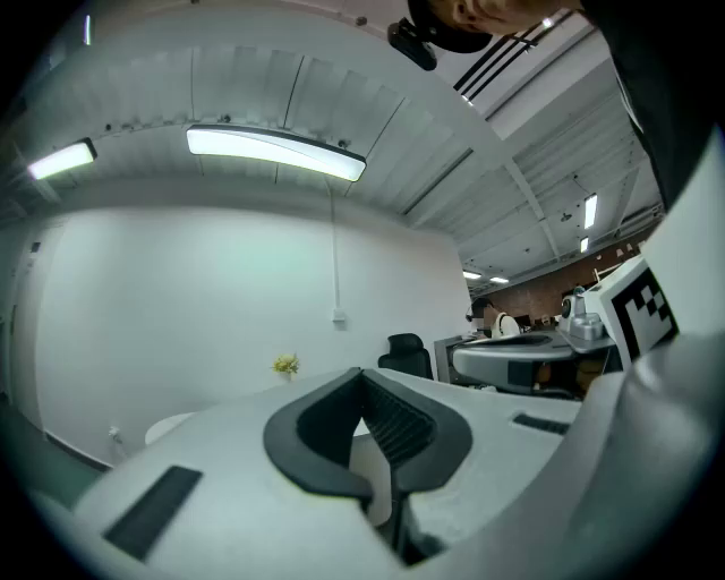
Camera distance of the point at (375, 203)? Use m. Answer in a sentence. It's roughly 1.98 m from the lens.
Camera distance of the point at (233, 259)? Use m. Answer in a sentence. It's roughly 1.08 m from the lens.
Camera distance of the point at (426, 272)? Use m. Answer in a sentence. It's roughly 2.00 m from the lens.
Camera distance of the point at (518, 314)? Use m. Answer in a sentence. It's roughly 4.23 m from the lens.
